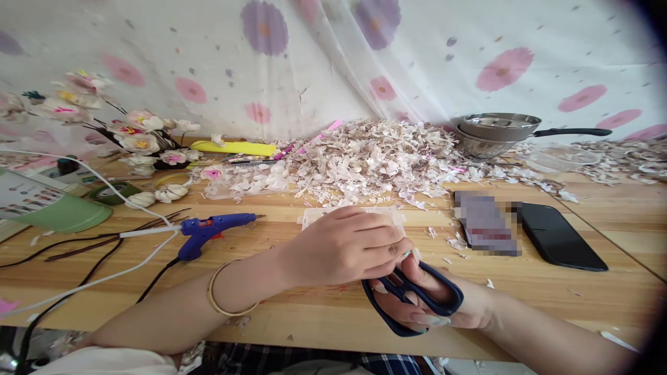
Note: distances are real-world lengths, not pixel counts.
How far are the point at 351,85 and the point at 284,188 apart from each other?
14.65 inches

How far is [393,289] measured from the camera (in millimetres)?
159

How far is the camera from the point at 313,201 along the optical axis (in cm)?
36.8

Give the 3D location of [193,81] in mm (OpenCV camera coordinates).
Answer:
(-366, -366, 421)

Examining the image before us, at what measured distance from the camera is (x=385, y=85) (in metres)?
0.379

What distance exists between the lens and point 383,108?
1.477 feet

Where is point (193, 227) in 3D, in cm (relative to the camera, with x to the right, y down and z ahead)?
(-20.6, 7.5, 23.7)

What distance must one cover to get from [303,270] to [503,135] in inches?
22.28

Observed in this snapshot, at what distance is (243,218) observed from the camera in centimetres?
28.9

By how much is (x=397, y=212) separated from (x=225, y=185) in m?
0.422

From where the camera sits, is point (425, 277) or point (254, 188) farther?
point (254, 188)

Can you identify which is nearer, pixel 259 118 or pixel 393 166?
pixel 393 166

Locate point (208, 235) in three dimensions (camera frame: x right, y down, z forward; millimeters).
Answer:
(-202, 99, 260)

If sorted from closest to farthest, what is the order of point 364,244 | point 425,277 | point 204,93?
1. point 364,244
2. point 425,277
3. point 204,93

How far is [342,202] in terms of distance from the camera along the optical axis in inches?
13.84

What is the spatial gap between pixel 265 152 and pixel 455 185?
21.08 inches

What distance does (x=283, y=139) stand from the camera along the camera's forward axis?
1.835 ft

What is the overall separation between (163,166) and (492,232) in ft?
2.996

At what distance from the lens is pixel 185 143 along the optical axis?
54.8 centimetres

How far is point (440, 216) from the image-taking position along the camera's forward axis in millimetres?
330

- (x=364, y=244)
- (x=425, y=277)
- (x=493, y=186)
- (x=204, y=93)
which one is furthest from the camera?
(x=204, y=93)

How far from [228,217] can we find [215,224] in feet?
0.068

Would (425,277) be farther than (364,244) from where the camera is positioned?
Yes
